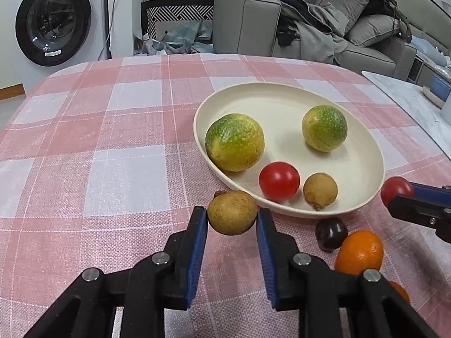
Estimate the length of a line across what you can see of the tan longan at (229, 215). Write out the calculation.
Real size ≈ 2.4 cm
Edge pixels: (224, 235), (237, 190)
Size in pixels = sqrt((237 - 224)^2 + (235 - 190)^2) = 47 px
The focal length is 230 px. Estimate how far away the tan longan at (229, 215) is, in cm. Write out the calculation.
Depth = focal length * real size / size in pixels = 230 * 2.4 / 47 = 11.7 cm
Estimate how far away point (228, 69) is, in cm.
37.3
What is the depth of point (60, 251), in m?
0.124
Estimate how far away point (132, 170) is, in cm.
19.1
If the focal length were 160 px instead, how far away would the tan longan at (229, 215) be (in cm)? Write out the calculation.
Depth = focal length * real size / size in pixels = 160 * 2.4 / 47 = 8.2 cm
